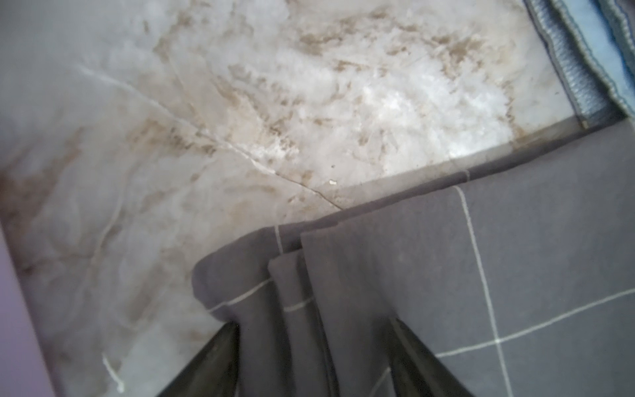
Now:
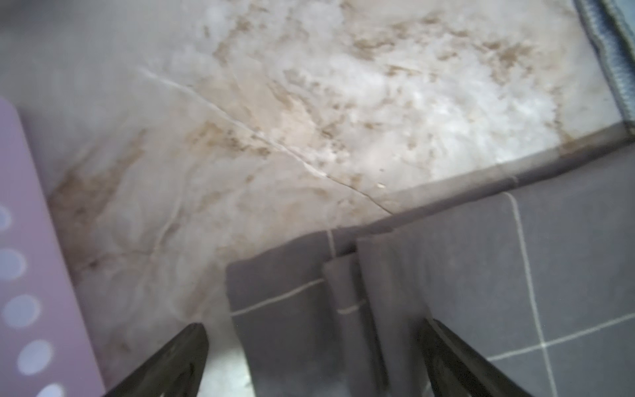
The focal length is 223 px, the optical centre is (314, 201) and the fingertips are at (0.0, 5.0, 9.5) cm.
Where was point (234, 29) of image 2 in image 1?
[175, 24]
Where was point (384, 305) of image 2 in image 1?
[329, 301]
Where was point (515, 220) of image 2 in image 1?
[464, 213]
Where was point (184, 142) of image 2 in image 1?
[124, 140]
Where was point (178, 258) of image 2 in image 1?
[120, 261]
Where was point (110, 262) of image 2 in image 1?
[47, 267]
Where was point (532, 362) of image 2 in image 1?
[486, 358]
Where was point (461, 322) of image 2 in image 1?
[413, 318]
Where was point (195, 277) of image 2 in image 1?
[140, 281]
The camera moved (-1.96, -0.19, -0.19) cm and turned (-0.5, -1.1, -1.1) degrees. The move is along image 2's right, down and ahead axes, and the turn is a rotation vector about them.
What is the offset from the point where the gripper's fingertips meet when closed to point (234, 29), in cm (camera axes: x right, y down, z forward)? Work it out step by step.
Same point in image 1: (175, 24)
Lens distortion: small
With the camera's turn undone = (175, 24) rotated by (0.5, 1.1, 1.1) degrees = (183, 20)
Parallax in x = 183 - 234 = -51 px
Pixels from centre = 183 - 314 = -131 px
Depth = (focal length * move right - pixels from centre * move ahead) / parallax = (223 * (-1.96) - (-131) * (-0.19)) / (-51) = (-437.08 - 24.89) / (-51) = -461.97 / (-51) = 9.1 cm
Right of the camera ≈ -3.3 cm
Down from the camera ≈ -6.6 cm
From the fingertips = (right, down, depth) - fingertips = (-3.3, -6.6, 9.1) - (0.0, 5.0, 9.5) = (-3.3, -11.6, -0.4) cm
Would the fingertips close on that exact spot? no
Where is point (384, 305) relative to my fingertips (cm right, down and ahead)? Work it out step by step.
Same point in image 1: (329, 301)
Lens distortion: small
With the camera's turn undone = (329, 301) rotated by (0.5, 1.1, 1.1) degrees = (331, 299)
Parallax in x = 331 - 384 = -53 px
Pixels from centre = 331 - 314 = 17 px
Depth = (focal length * move right - pixels from centre * move ahead) / parallax = (223 * (-1.96) - 17 * (-0.19)) / (-53) = (-437.08 - (-3.23)) / (-53) = -433.85 / (-53) = 8.2 cm
Right of the camera ≈ 2.6 cm
Down from the camera ≈ 3.6 cm
From the fingertips = (right, down, depth) - fingertips = (2.6, 3.6, 8.2) - (0.0, 5.0, 9.5) = (2.6, -1.4, -1.3) cm
Would the fingertips close on that exact spot? no
